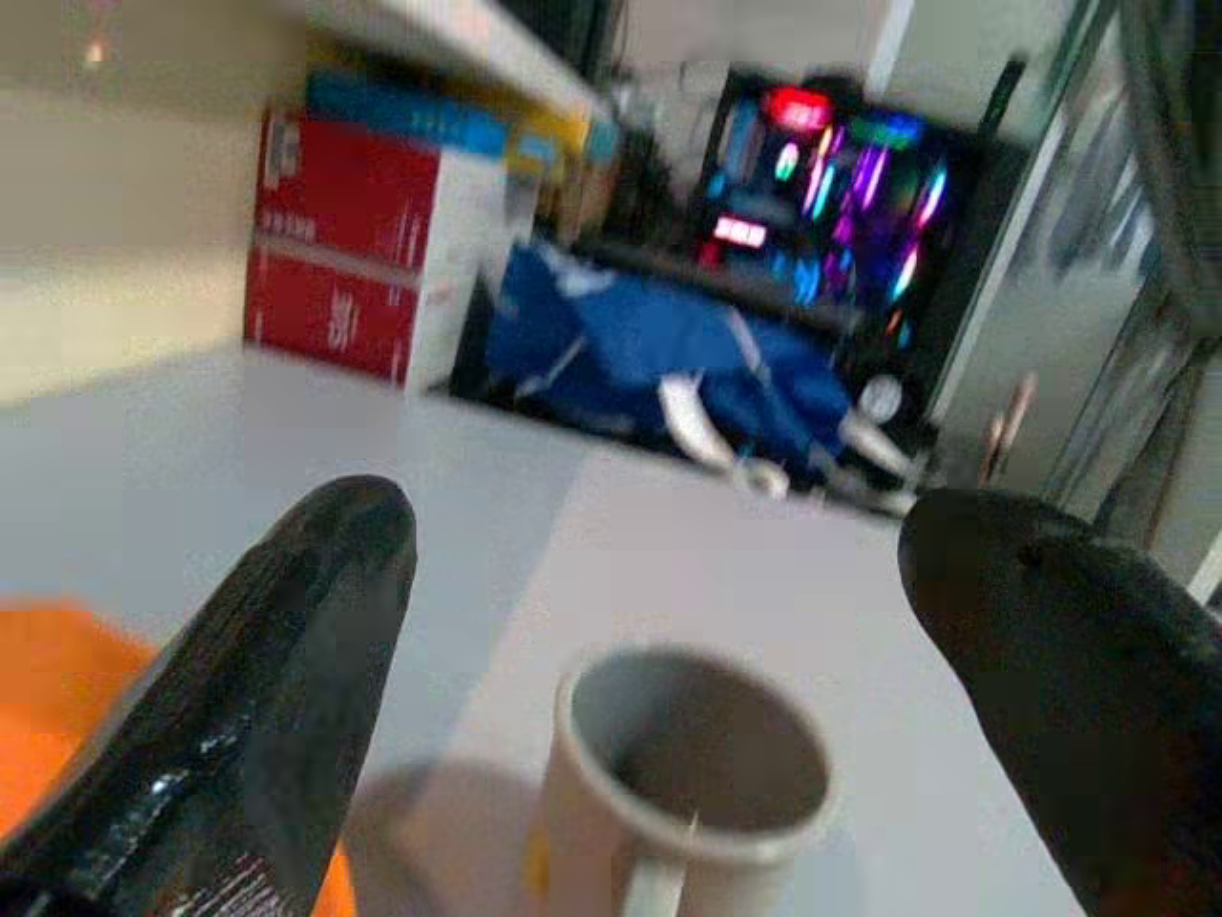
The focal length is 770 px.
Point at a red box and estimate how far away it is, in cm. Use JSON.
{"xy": [340, 314], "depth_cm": 65.5}
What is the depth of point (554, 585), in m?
0.412
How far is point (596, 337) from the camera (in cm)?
70.5
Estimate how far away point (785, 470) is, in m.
0.731
